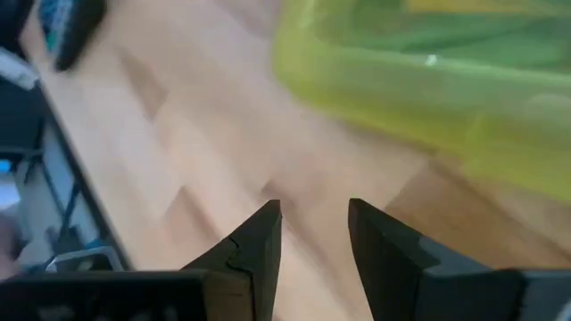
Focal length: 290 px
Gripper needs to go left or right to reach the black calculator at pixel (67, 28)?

To reach the black calculator at pixel (67, 28), the hand has to go left.

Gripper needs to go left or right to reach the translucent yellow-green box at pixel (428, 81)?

To reach the translucent yellow-green box at pixel (428, 81), the hand has to go right.

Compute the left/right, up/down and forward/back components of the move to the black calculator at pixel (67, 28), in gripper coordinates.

In the end effector's own frame, reaching the black calculator at pixel (67, 28) takes a move of 24.8 centimetres left, 8.1 centimetres up and 23.7 centimetres forward.

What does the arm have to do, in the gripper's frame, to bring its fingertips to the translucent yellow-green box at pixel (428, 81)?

Using the gripper's own axes, the move from the fingertips to the translucent yellow-green box at pixel (428, 81) is 5.7 centimetres right, 4.3 centimetres up and 5.1 centimetres forward.

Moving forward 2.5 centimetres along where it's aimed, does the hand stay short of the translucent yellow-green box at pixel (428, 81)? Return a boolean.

True

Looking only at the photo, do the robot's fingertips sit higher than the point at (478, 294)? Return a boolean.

True.

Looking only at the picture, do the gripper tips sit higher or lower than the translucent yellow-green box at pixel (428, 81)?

In the picture, the gripper tips appear lower than the translucent yellow-green box at pixel (428, 81).

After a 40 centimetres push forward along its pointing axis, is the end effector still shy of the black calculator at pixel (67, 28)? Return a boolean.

False

